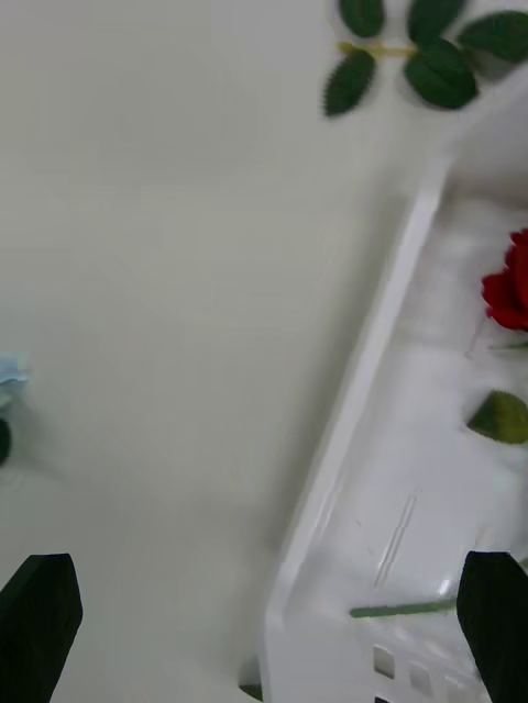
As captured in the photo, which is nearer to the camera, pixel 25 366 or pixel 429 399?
pixel 429 399

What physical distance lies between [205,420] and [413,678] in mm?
228

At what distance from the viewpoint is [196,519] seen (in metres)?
0.348

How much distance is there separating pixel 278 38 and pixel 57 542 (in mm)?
446

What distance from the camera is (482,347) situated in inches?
11.24

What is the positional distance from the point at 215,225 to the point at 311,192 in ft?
0.251

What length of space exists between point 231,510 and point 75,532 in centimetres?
14.6

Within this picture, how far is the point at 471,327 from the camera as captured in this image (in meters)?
0.286

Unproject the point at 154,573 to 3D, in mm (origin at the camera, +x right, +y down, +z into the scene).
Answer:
(-87, 185, 360)

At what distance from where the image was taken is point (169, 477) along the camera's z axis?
35.1cm

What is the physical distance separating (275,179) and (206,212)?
0.058 metres

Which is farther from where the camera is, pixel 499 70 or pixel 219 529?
pixel 219 529

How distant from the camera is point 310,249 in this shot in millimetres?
316

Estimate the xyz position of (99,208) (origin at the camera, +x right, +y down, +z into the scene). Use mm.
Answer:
(-130, -119, 351)

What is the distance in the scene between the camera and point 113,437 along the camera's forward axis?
360 millimetres

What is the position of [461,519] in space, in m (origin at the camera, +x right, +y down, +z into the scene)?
(0.139, 0.114, 0.294)

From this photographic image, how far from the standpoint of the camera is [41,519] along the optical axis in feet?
1.250

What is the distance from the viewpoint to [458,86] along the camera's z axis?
28.2cm

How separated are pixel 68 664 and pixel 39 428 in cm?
21.5

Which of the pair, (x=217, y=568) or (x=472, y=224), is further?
(x=217, y=568)

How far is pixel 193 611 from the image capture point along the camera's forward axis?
1.162 feet
